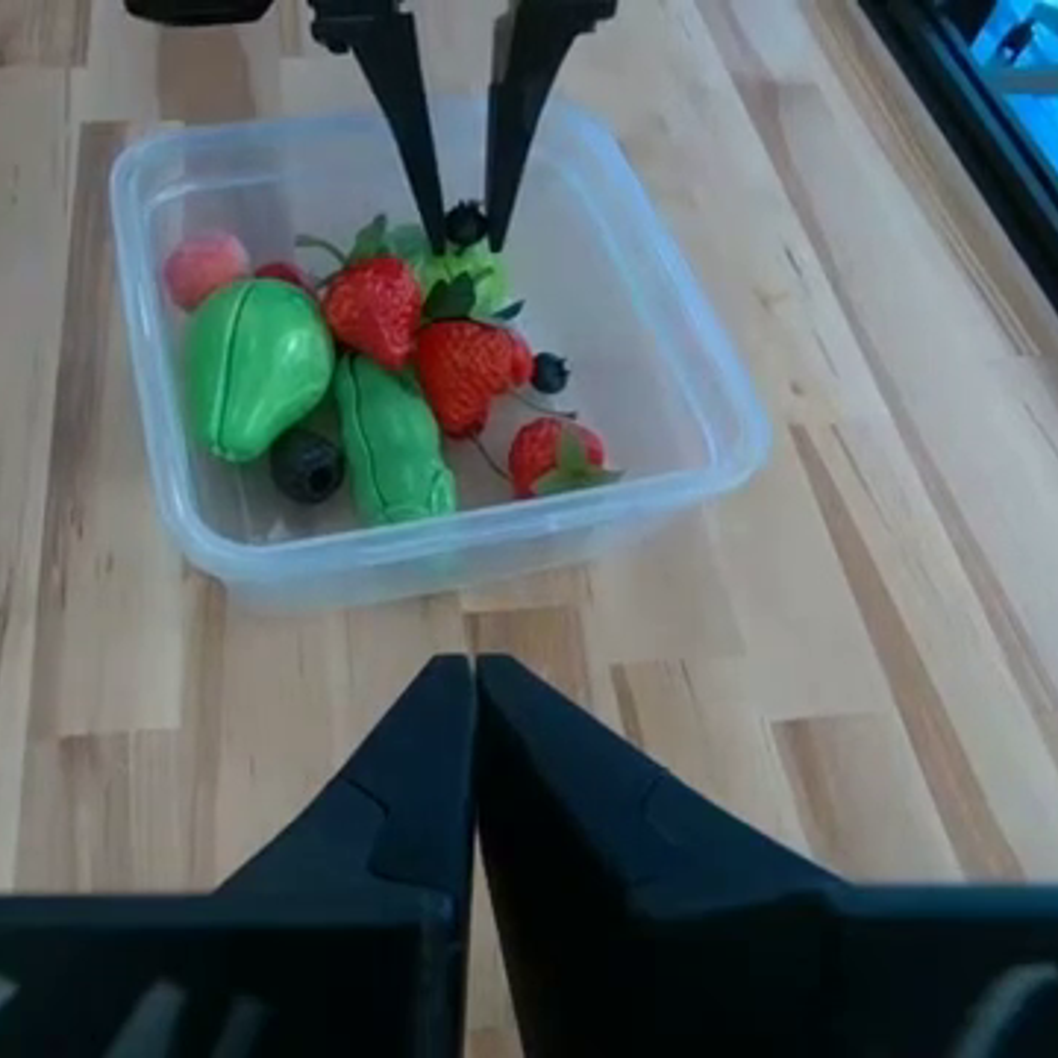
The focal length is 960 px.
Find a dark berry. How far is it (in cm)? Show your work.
Pixel: (304, 456)
Endpoints: (270, 449), (339, 484)
Size in the image = √((339 - 270)² + (484 - 449)²) = 77 px
Real size ≈ 2.5 cm
Distance = focal length · real size / size in the image = 960 · 2.5 / 77 = 31.2 cm
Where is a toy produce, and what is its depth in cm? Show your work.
Pixel: (260, 351)
Endpoints: (260, 280), (260, 454)
Size in the image = 454 - 280 = 174 px
Real size ≈ 5.6 cm
Distance = focal length · real size / size in the image = 960 · 5.6 / 174 = 30.9 cm
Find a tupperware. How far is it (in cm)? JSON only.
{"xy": [277, 177], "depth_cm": 32.7}
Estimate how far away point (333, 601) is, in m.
0.299
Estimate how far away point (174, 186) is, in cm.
31.8
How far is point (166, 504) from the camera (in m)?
0.239
